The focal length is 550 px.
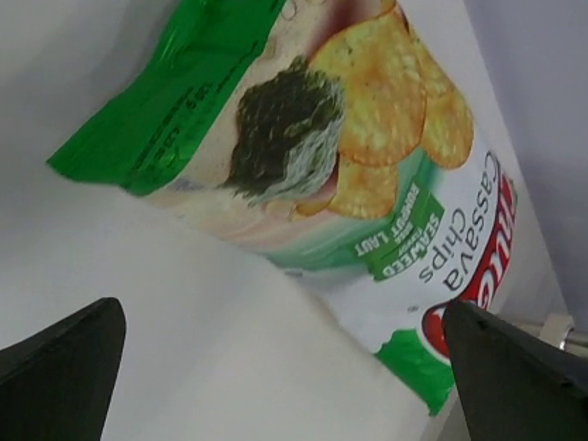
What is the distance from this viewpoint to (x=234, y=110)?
20.3 cm

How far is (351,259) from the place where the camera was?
0.833ft

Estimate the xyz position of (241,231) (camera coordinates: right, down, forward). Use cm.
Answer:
(-2.3, 0.5, 24.4)

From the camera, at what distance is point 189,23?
224mm

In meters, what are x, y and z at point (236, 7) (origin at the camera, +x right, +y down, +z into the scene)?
(-0.023, -0.084, 0.220)

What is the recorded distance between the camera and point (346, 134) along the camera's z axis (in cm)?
22.4

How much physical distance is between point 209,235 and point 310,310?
0.295 feet

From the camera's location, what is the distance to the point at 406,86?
24.9 centimetres

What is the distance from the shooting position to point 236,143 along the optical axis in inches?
8.06

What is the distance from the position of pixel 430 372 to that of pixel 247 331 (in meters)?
0.111

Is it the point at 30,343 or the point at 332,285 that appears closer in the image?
the point at 30,343

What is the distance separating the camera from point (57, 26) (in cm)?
22.0

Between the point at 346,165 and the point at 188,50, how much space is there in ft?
0.253

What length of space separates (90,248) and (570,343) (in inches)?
15.60

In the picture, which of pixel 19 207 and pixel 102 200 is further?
pixel 102 200

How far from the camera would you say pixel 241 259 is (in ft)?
0.963

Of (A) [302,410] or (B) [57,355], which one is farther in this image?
(A) [302,410]

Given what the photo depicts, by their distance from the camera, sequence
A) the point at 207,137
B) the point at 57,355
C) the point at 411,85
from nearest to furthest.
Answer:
the point at 57,355, the point at 207,137, the point at 411,85

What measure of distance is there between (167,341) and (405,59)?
0.172 meters

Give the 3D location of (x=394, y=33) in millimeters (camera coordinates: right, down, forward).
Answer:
(44, -83, 247)

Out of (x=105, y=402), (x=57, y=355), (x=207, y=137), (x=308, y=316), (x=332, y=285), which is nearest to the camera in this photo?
(x=57, y=355)

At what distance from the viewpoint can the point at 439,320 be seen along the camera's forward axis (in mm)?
295

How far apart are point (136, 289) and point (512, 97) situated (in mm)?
376
